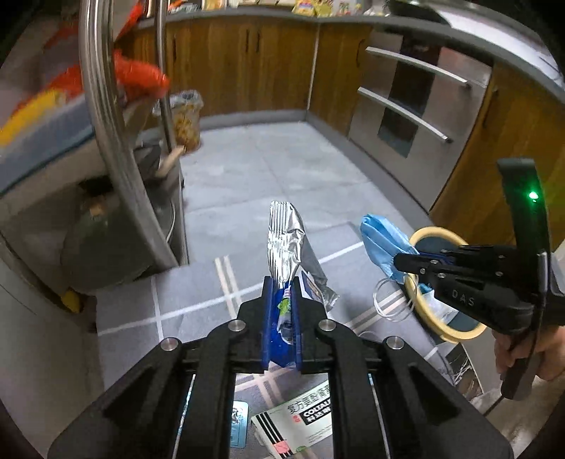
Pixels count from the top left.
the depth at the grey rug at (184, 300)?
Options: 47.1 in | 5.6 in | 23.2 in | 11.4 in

11.4 in

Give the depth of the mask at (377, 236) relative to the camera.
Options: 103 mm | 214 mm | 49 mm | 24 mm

214 mm

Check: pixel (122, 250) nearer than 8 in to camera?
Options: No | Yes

No

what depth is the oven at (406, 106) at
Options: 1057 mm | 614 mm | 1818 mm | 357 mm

614 mm

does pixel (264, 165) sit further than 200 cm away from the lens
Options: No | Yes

No

